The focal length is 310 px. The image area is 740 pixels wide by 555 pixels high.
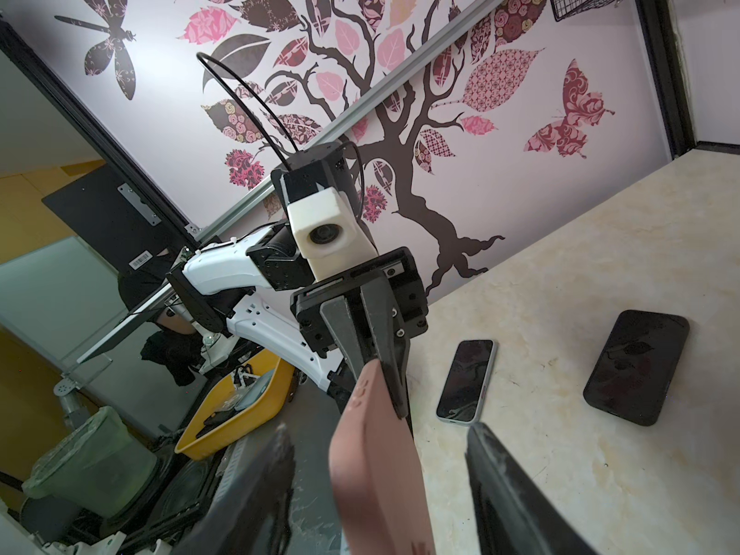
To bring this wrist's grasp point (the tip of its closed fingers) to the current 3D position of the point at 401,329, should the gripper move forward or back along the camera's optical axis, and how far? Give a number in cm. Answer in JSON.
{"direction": "forward", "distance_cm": 13.3}

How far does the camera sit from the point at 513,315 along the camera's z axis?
0.576m

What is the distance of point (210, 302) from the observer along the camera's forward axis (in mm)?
487

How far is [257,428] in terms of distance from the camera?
0.813 m

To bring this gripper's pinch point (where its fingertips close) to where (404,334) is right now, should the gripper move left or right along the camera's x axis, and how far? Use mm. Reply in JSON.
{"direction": "right", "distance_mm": 24}

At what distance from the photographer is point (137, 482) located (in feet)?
3.988

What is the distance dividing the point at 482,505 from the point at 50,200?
1013 mm

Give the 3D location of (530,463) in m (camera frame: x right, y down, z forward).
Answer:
(0.199, 0.214, 0.387)

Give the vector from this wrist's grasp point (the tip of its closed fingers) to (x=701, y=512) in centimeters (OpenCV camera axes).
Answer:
(29.3, 14.8, 18.1)

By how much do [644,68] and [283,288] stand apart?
0.814 m

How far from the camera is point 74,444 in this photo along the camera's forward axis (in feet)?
3.763

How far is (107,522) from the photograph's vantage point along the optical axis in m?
1.179

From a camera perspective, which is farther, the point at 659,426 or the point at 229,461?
the point at 229,461

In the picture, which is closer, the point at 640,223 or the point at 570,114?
the point at 640,223

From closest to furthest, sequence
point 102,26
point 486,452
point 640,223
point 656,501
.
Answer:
point 486,452, point 656,501, point 640,223, point 102,26

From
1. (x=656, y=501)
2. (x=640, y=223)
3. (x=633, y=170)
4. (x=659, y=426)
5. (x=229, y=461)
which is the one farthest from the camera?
(x=229, y=461)

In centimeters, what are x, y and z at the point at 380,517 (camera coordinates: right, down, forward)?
(0.2, 5.1, 7.2)

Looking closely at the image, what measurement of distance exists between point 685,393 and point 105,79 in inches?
41.41

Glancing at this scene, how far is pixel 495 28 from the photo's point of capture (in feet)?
1.888

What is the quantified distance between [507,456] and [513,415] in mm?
427

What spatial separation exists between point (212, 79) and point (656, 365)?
33.59 inches

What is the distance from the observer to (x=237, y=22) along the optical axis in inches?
22.84

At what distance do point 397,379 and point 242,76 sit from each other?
0.673 meters

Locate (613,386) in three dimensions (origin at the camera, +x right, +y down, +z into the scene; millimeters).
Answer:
(303, 126, 383)

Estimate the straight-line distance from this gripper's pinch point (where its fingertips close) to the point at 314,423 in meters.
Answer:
0.660

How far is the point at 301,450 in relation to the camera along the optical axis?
0.657 metres

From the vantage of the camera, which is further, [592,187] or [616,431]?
[592,187]
